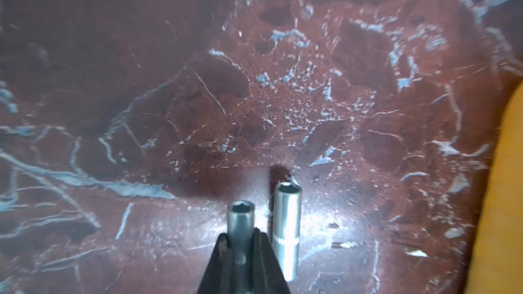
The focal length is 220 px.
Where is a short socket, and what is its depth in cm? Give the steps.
Position in the image: (288, 191)
Edge pixels: (272, 230), (299, 232)
Span in the image = sqrt((299 - 272)^2 + (232 - 230)^2) = 27 px
Physical span ≈ 1.4 cm
Depth = focal length * physical span / span in the image = 220 * 1.4 / 27 = 11.4 cm
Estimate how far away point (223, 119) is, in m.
0.116
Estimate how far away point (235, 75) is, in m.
0.114
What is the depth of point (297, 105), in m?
0.119
